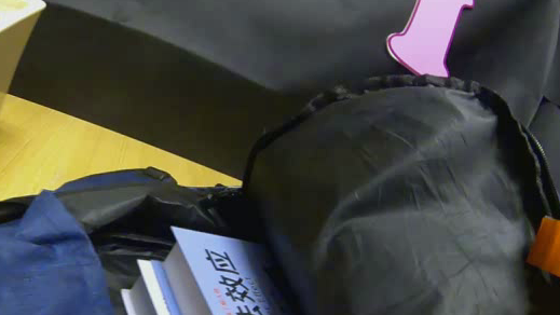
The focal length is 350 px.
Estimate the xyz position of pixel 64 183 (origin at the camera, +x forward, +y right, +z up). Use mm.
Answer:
(284, -209, -26)

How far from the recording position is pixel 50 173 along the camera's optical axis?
306mm

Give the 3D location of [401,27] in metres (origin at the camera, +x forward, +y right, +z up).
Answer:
(0.571, 0.244, 0.272)

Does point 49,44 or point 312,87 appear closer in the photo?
point 49,44

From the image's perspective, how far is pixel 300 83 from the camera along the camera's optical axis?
564 mm

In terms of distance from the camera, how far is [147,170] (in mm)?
407

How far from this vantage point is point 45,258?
171 millimetres

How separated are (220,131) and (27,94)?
32.7 centimetres

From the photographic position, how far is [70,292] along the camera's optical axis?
16.3 cm

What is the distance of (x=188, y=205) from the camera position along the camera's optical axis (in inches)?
10.35

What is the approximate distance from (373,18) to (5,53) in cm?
55.7

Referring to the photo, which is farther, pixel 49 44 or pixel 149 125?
pixel 149 125

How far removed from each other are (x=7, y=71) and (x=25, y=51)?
0.24 meters

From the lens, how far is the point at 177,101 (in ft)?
1.69

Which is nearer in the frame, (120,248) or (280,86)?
(120,248)

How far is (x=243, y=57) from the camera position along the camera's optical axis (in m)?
0.52

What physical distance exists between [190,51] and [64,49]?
19.3cm

